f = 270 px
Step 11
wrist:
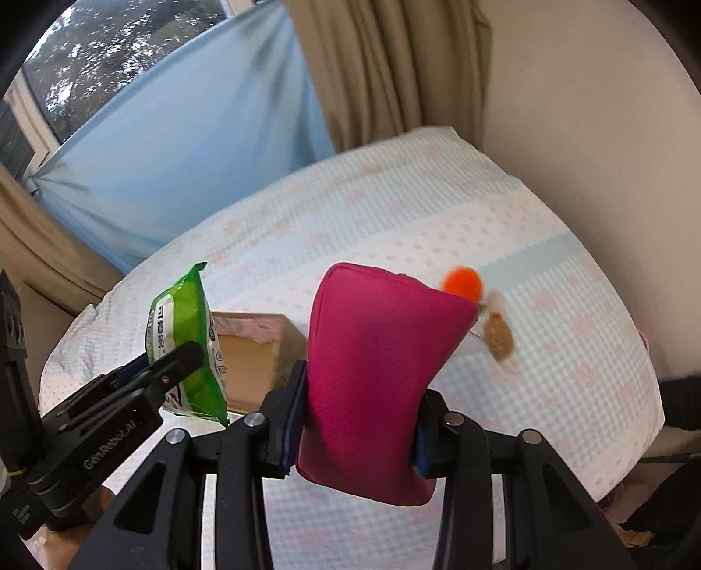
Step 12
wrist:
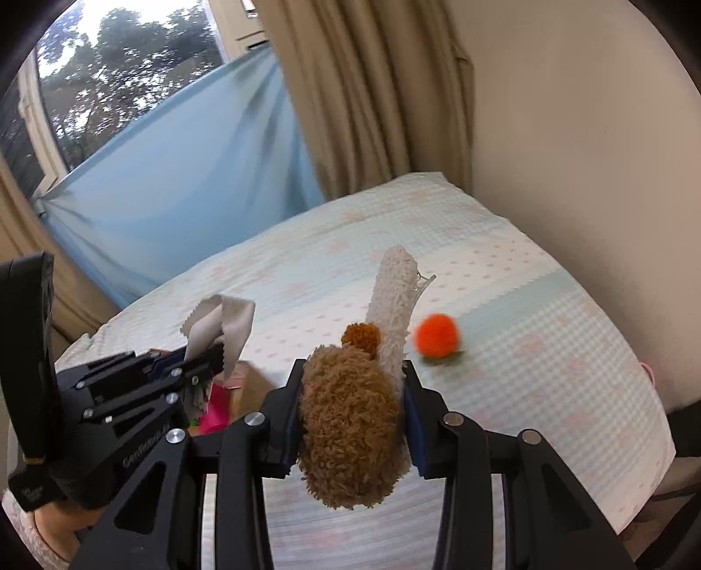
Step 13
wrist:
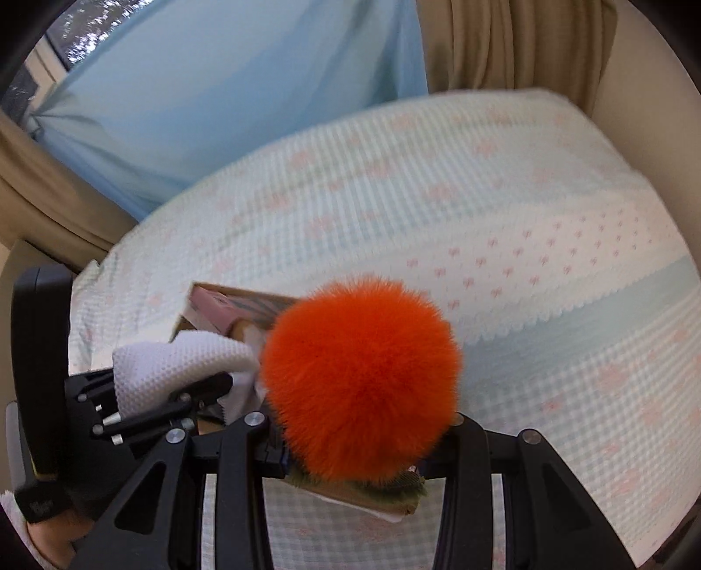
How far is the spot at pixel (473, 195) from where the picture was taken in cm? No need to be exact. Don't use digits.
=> thirty-seven centimetres
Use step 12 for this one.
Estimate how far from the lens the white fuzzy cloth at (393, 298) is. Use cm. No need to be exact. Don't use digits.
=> twelve centimetres
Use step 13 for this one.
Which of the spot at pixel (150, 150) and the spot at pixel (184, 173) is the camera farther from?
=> the spot at pixel (184, 173)
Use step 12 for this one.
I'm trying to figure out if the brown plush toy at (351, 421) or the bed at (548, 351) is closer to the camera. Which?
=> the brown plush toy
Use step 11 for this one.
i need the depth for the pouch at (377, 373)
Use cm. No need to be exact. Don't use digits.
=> eight centimetres
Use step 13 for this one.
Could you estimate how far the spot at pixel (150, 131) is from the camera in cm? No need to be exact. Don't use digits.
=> fifty-two centimetres
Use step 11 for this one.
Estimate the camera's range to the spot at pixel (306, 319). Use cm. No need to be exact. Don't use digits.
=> fifty-five centimetres
